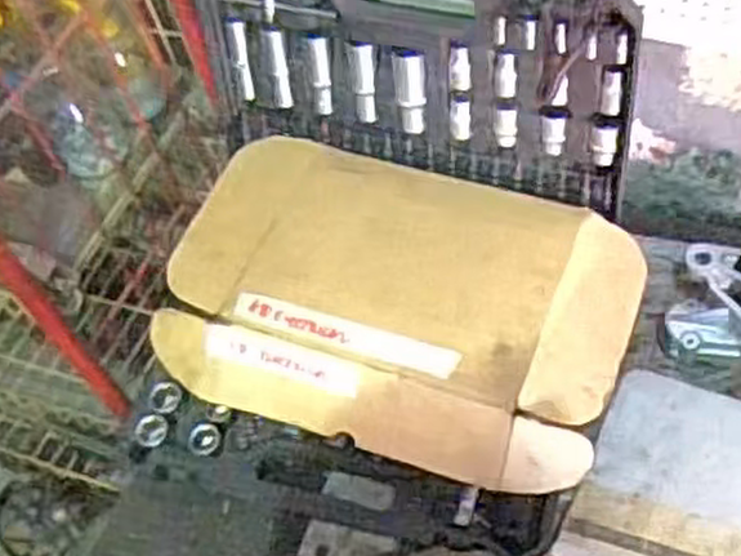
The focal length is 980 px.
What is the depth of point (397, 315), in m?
0.795
